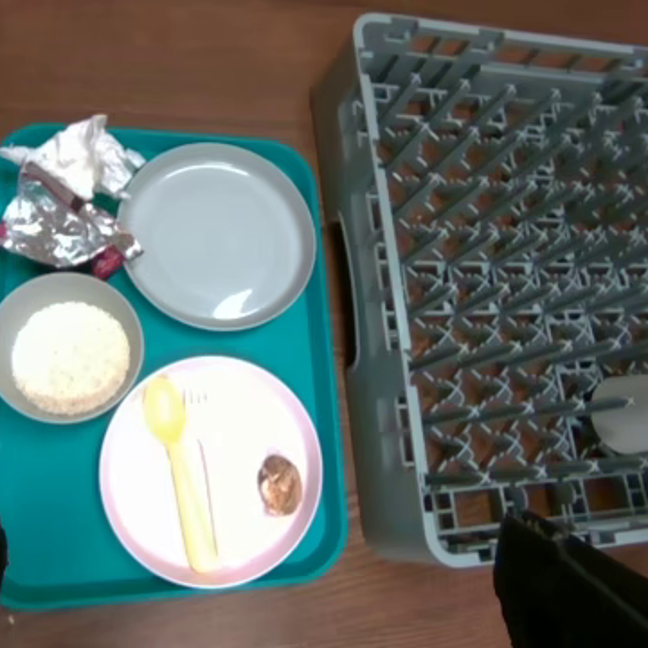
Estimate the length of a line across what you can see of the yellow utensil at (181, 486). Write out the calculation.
Real size: about 16.0 cm
Opposite edges: (158, 379), (200, 573)
Size in pixels = sqrt((200 - 158)^2 + (573 - 379)^2) = 198 px
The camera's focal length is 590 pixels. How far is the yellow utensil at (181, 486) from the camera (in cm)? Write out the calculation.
Distance = focal length * real size / size in pixels = 590 * 16.0 / 198 = 47.7 cm
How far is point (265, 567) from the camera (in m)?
0.473
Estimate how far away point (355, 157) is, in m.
0.541
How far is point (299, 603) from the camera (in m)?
0.491
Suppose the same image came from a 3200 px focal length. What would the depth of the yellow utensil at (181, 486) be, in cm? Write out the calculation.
Distance = focal length * real size / size in pixels = 3200 * 16.0 / 198 = 258.6 cm
